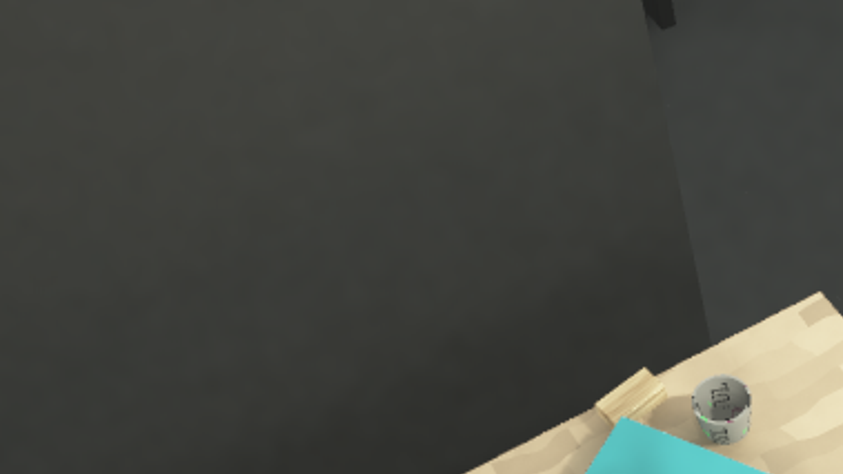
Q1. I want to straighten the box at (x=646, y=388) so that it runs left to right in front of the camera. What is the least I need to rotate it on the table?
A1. 31°

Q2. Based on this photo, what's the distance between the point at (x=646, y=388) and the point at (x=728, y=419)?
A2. 3.2 inches

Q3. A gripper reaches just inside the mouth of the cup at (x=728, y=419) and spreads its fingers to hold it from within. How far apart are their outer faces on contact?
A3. 1.9 inches

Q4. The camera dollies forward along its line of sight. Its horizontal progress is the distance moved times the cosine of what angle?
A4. 43°

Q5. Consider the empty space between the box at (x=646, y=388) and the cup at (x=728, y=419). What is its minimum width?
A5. 1.5 inches

